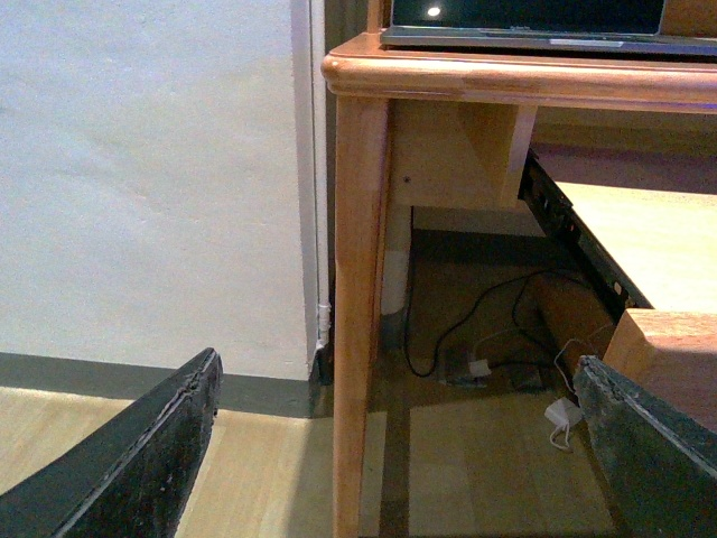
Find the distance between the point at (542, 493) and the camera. Approx. 816 mm
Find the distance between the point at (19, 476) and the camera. Approx. 825 mm
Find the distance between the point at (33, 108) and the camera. Approx. 661 mm
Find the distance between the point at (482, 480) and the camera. Approx. 838 mm
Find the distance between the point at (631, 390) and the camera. Approx. 86 mm
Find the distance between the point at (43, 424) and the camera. Approx. 926 mm
